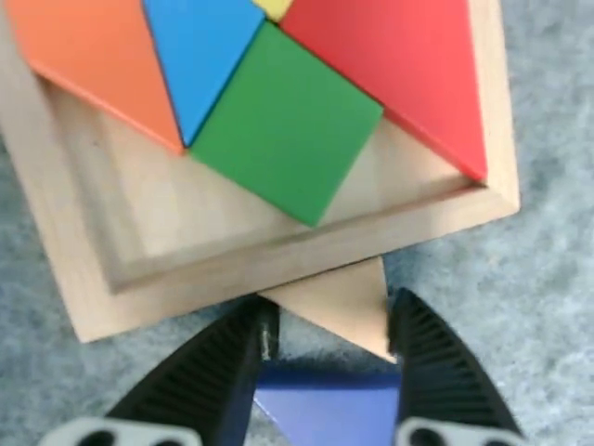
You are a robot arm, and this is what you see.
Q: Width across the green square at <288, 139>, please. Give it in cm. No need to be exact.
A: 3 cm.
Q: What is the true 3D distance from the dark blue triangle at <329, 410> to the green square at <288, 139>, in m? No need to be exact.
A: 0.08 m.
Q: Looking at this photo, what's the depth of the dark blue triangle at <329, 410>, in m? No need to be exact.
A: 0.12 m.
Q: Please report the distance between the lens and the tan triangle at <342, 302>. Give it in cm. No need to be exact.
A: 12 cm.
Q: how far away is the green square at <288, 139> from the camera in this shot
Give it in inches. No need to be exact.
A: 4 in.
